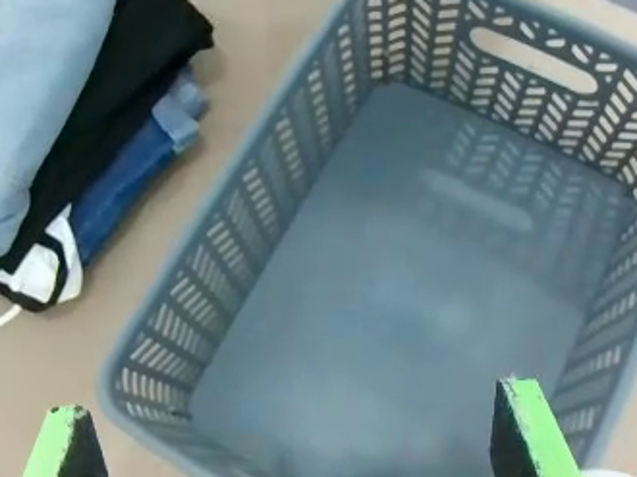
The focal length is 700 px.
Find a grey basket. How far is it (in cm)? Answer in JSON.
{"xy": [248, 373], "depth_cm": 43.1}
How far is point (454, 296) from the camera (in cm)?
44.2
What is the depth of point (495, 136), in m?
0.480
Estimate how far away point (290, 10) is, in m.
0.534
